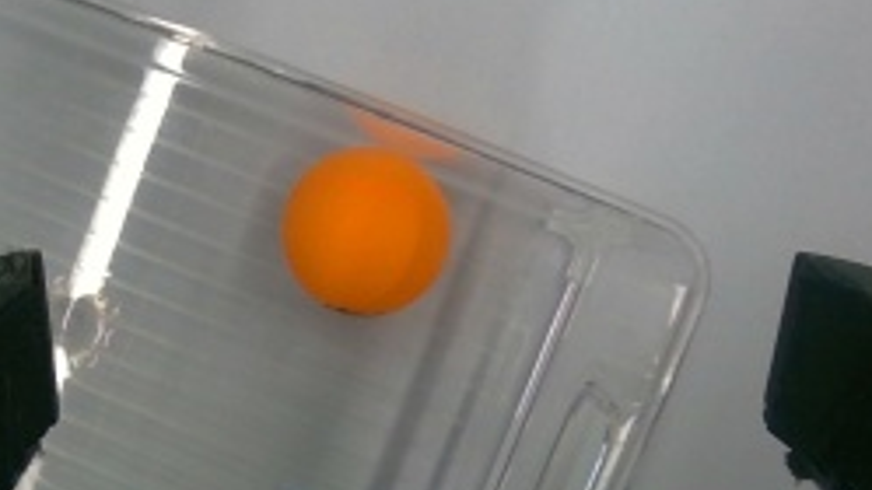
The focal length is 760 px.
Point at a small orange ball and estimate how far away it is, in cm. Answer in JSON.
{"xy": [365, 222], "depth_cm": 17.0}
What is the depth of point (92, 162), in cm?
21.8
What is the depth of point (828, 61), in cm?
19.9
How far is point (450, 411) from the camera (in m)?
0.213
